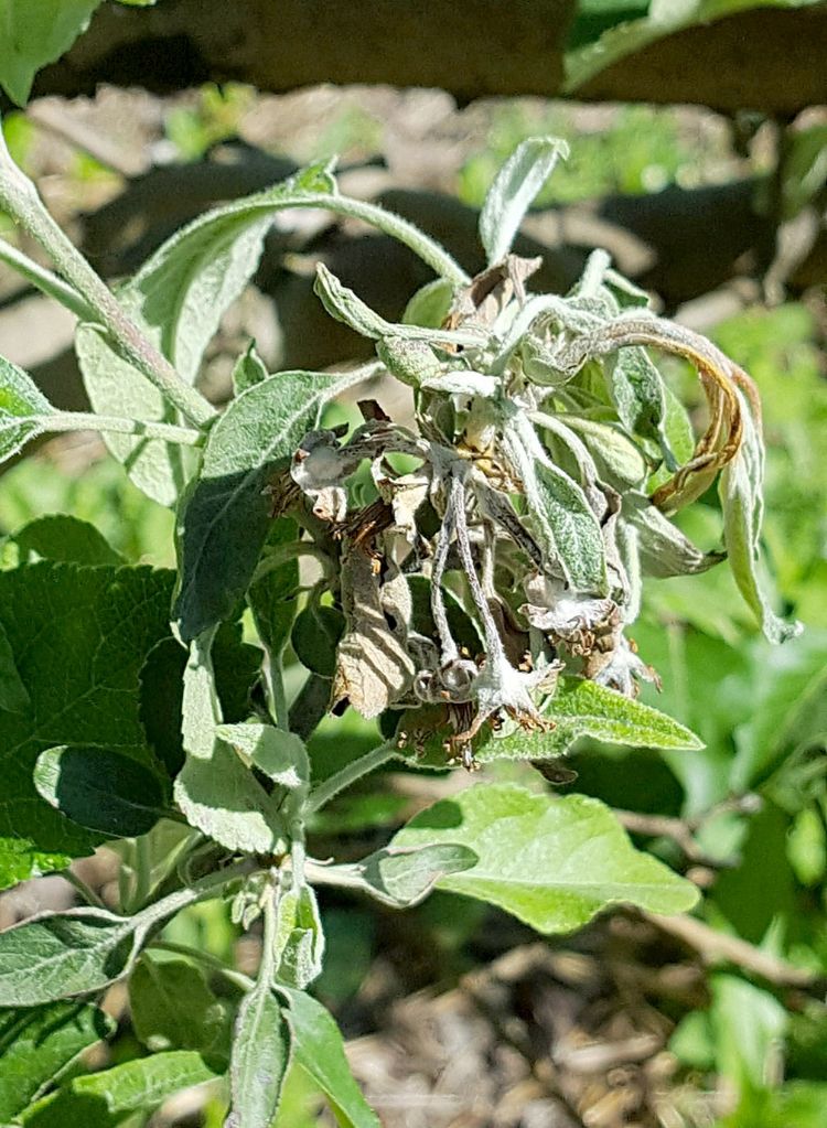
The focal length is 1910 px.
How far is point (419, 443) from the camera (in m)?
0.257
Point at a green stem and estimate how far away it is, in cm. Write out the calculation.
Pixel: (122, 427)
Edge pixels: (42, 418), (203, 437)
Apparent size = √((203 − 42)² + (437 − 418)²) = 162 px
Actual size ≈ 2.3 cm
Depth = focal length × actual size ÷ apparent size = 1910 × 2.3 ÷ 162 = 27.1 cm
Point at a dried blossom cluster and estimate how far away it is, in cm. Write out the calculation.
Pixel: (513, 495)
Edge pixels: (373, 717), (634, 288)
Apparent size = √((634 − 373)² + (717 − 288)²) = 502 px
Actual size ≈ 6.9 cm
Depth = focal length × actual size ÷ apparent size = 1910 × 6.9 ÷ 502 = 26.3 cm
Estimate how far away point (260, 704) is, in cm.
30.3
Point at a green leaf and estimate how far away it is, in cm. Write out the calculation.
Pixel: (201, 305)
Edge pixels: (103, 414), (333, 181)
Apparent size = √((333 − 103)² + (414 − 181)²) = 327 px
Actual size ≈ 5.4 cm
Depth = focal length × actual size ÷ apparent size = 1910 × 5.4 ÷ 327 = 31.5 cm
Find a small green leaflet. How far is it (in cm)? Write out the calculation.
Pixel: (545, 856)
Edge pixels: (411, 820), (696, 896)
Apparent size = √((696 − 411)² + (896 − 820)²) = 295 px
Actual size ≈ 5.0 cm
Depth = focal length × actual size ÷ apparent size = 1910 × 5.0 ÷ 295 = 32.4 cm
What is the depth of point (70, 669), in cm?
30.7
